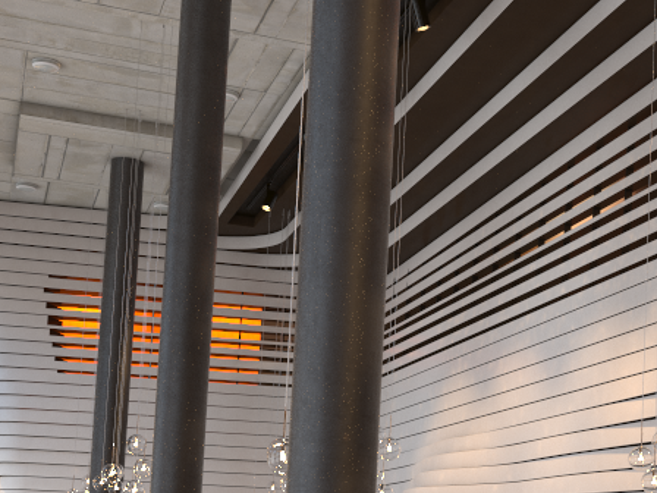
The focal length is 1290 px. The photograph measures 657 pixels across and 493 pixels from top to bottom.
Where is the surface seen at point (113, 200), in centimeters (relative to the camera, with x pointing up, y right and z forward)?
(49, -242, 1529)

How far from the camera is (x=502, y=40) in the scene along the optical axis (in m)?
10.8

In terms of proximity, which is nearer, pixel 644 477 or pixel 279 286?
pixel 644 477

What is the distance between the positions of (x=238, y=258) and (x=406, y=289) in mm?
2895

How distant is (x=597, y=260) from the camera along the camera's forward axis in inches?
431

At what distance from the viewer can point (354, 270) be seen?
539 centimetres

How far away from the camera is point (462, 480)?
12715 millimetres

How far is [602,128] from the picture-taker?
11229 mm

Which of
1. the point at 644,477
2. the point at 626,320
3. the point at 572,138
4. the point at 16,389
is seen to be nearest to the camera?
the point at 644,477

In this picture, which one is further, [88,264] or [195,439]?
[88,264]

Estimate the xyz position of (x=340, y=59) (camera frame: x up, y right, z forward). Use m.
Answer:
(0.76, 0.06, 5.61)

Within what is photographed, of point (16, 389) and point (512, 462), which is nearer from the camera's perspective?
point (512, 462)

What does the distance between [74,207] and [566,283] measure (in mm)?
8761

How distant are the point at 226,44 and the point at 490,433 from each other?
4.66 metres

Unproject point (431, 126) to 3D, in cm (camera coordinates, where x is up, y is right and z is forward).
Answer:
(115, 102, 1292)

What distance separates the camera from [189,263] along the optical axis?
9.77 meters

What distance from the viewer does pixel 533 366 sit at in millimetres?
11880

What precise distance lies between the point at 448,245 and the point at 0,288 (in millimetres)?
6409

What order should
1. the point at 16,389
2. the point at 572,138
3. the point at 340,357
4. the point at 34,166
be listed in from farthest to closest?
the point at 16,389, the point at 34,166, the point at 572,138, the point at 340,357

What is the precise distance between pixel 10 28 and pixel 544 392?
580cm

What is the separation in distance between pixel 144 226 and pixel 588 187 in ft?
26.9

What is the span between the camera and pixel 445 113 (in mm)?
12546

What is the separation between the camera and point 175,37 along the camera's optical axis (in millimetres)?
12314
